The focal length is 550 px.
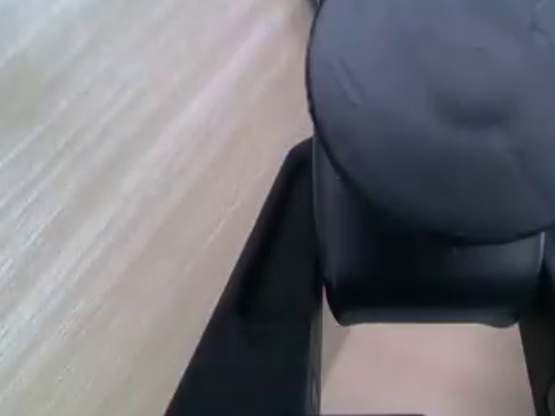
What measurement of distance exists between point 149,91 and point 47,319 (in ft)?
0.437

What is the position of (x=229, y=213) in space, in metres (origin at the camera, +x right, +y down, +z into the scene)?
(-0.033, 0.003, 0.406)

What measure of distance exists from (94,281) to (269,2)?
0.706 ft

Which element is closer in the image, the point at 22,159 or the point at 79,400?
the point at 22,159

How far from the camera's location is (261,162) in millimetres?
420

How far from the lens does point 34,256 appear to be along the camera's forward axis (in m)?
0.290

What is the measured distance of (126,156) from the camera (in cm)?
31.7

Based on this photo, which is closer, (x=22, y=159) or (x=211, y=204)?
(x=22, y=159)

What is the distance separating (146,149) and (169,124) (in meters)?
0.022

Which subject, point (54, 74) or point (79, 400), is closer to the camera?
point (54, 74)

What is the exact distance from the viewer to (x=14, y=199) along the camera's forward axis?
27.3 cm

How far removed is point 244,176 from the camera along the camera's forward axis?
410 mm

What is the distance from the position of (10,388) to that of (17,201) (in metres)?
0.098

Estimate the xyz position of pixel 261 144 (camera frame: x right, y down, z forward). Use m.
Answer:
(-0.011, -0.048, 0.414)

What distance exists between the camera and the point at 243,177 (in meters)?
0.408

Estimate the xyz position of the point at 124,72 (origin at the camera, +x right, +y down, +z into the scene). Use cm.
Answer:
(-8.0, -7.2, 30.1)

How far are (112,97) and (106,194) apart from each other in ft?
0.173

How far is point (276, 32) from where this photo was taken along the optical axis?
15.51 inches

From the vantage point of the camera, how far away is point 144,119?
0.321 m

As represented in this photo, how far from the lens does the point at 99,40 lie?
0.285 meters

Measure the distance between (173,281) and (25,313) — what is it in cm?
9.9
